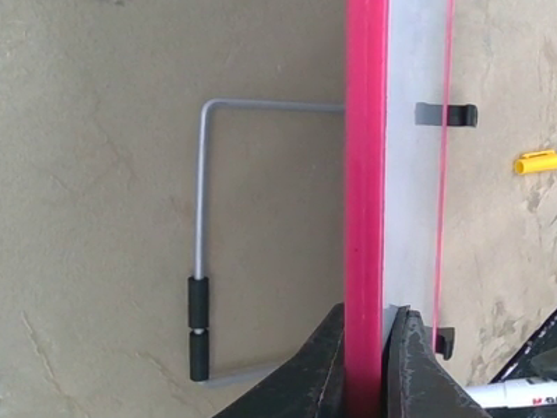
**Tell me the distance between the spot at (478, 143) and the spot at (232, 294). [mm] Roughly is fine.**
194 mm

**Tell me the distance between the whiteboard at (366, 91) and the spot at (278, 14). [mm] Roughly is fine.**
240 mm

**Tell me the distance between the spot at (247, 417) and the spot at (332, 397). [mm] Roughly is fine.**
14 mm

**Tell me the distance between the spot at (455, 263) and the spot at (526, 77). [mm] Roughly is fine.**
143 mm

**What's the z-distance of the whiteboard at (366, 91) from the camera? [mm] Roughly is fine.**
94 mm

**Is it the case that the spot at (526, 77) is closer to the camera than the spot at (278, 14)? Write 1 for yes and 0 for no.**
0

